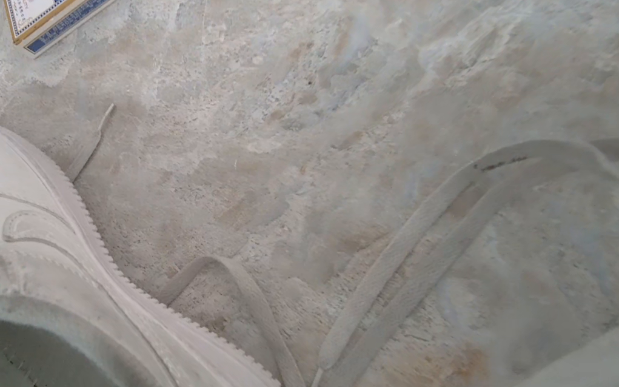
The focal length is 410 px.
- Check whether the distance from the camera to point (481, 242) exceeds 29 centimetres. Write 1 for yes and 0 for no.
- 0
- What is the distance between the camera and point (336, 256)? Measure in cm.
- 19.6 centimetres.
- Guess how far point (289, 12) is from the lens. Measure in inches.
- 8.6 inches.
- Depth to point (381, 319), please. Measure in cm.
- 18.9 centimetres.
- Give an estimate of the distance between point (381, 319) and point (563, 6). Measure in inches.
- 5.5 inches.
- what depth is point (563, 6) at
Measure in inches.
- 8.0 inches.
